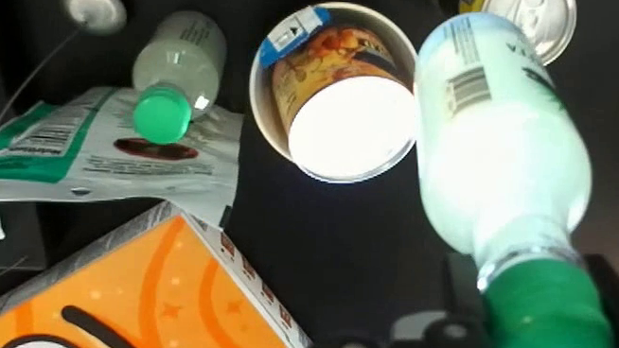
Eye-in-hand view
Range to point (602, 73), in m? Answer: 0.529 metres
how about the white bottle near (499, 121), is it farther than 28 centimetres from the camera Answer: No
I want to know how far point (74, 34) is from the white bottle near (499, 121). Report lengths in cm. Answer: 38.5 centimetres
